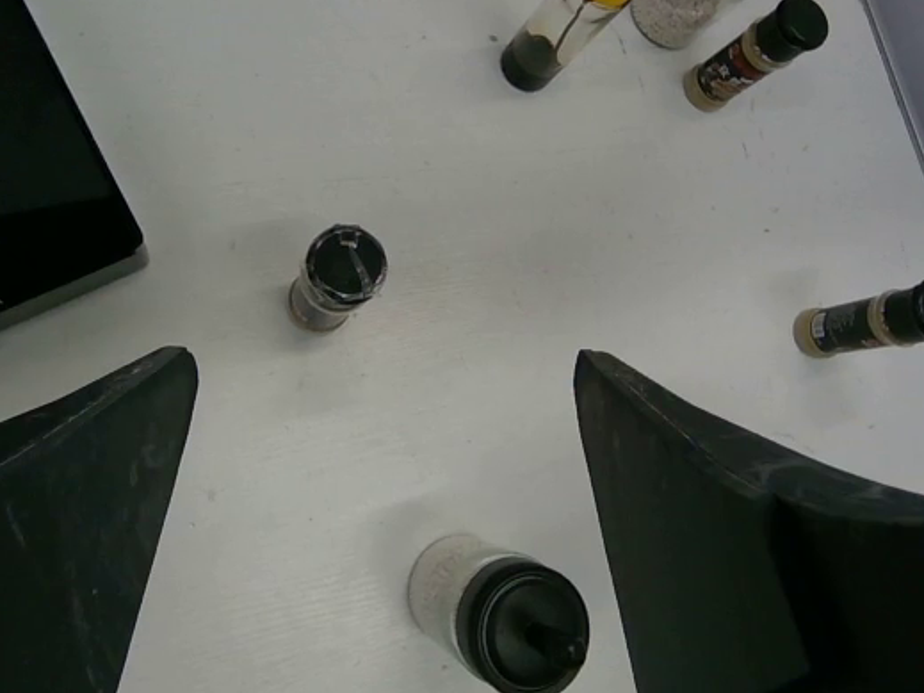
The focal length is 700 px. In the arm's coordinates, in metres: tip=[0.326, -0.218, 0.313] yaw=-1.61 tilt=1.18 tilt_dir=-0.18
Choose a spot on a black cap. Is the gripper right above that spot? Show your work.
Black cap: pixel (520, 619)
Going straight down, the gripper lands at: (251, 439)
Gap right in the picture ~ 0.120 m
Gap up in the picture ~ -0.087 m
Picture right, in the arm's axes = (cos(yaw), sin(yaw)) = (cos(-1.61), sin(-1.61)) = (-0.039, -0.999)
Picture up, in the arm's axes = (-sin(yaw), cos(yaw)) = (0.999, -0.039)
Move = gap right * picture right + gap up * picture up = 0.120 * (-0.039, -0.999) + (-0.087) * (0.999, -0.039) = (-0.092, -0.116) m
New position = tip + move = (0.326, -0.218) + (-0.092, -0.116) = (0.234, -0.334) m
Length of the move = sqrt((-0.092)**2 + (-0.116)**2) = 0.148 m
Lined up (within 0.02 m)? 0.148 >= 0.02, so no
